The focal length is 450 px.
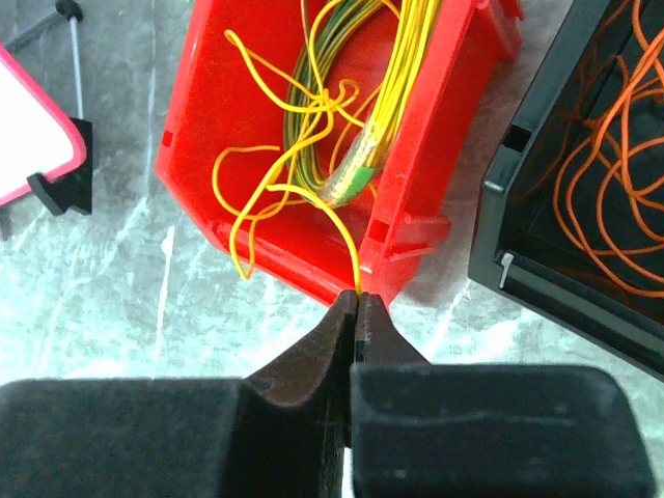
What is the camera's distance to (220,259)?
305mm

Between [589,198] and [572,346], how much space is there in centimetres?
6.7

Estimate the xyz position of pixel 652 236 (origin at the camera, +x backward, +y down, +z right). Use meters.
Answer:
(-0.158, -0.005, 0.121)

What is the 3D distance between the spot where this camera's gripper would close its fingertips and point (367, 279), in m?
0.021

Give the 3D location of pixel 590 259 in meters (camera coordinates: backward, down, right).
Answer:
(-0.183, 0.005, 0.112)

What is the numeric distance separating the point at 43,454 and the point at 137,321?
0.345 m

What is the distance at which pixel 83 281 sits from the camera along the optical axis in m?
0.384

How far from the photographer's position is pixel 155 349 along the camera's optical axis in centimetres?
34.4

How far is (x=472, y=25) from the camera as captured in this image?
151 millimetres

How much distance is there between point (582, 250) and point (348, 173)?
0.108 meters

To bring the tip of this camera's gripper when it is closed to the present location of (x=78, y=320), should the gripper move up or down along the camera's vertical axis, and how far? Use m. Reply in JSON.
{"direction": "down", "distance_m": 0.040}

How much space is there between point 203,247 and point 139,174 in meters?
0.081

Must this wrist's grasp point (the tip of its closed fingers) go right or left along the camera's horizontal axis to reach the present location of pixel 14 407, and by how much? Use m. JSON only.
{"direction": "left", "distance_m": 0.033}

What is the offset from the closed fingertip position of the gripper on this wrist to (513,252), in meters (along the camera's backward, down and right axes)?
(-0.017, -0.017, 0.059)

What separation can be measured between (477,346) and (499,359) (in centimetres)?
1.2

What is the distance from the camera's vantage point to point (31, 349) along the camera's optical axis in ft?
1.411

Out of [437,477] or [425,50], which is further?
[425,50]

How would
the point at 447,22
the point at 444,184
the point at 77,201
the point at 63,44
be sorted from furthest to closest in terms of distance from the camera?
the point at 63,44 > the point at 77,201 > the point at 444,184 > the point at 447,22

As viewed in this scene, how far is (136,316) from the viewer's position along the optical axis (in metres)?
0.353

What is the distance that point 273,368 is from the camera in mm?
87

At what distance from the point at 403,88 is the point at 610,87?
0.325 ft

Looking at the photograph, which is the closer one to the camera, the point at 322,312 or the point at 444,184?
the point at 444,184

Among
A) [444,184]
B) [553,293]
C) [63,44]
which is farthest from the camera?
[63,44]

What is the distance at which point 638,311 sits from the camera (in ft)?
0.478

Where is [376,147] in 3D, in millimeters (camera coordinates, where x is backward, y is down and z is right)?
(-160, -36, 16)

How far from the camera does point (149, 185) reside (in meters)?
0.337

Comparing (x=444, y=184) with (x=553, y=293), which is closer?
(x=553, y=293)
